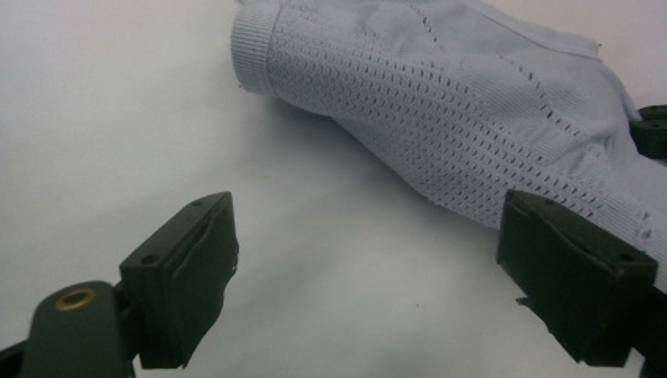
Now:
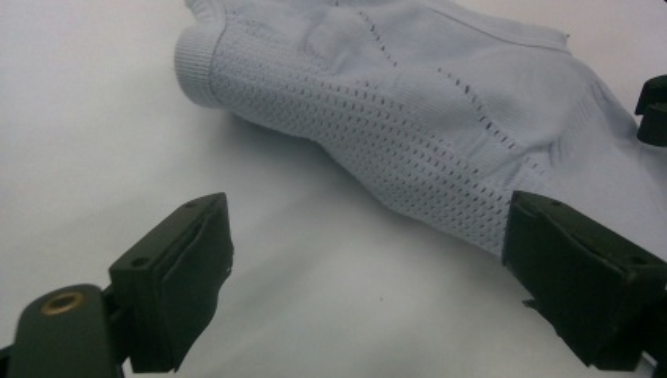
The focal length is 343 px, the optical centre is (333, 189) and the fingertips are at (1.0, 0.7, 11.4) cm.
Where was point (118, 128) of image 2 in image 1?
[160, 122]
